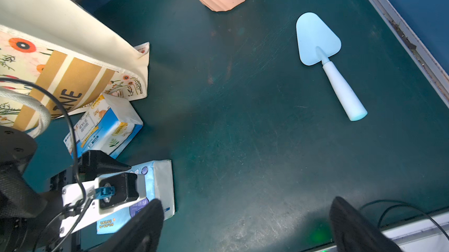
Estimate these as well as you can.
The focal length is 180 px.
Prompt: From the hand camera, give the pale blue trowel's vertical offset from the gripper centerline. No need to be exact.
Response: 4 cm up

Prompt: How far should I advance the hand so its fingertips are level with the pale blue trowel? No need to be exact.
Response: about 28 cm

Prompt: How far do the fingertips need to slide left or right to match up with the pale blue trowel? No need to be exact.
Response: 14 cm to the right

